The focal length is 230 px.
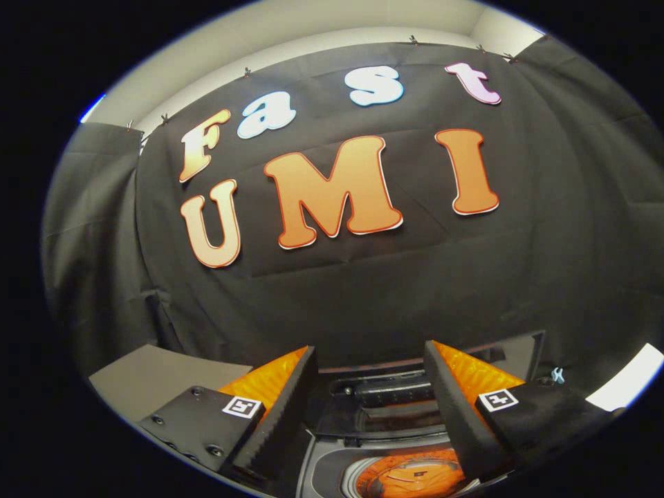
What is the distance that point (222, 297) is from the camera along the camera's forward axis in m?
0.793

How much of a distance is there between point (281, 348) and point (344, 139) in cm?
84.3

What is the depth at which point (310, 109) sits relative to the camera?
654 millimetres

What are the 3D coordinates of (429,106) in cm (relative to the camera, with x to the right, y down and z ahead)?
(29.7, -55.4, 56.1)

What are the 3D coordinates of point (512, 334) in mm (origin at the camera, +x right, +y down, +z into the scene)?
(646, 360, 577)

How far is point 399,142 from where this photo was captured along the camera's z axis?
0.596m

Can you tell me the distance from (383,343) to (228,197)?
78.0 cm

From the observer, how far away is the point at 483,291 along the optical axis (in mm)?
584

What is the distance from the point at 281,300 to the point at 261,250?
7.83 inches

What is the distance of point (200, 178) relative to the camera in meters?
0.768

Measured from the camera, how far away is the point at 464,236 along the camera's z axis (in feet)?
1.909

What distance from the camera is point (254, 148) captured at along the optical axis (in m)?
0.706

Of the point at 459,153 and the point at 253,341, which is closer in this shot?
the point at 459,153

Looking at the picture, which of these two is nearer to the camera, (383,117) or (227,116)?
(383,117)

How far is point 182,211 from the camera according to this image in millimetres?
803

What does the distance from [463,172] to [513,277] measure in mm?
423

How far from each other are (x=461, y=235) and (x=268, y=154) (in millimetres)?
691

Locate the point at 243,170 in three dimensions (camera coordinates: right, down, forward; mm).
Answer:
(-320, -316, 718)

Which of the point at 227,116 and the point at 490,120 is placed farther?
the point at 227,116

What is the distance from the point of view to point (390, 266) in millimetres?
637

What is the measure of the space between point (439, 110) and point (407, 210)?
0.433 m
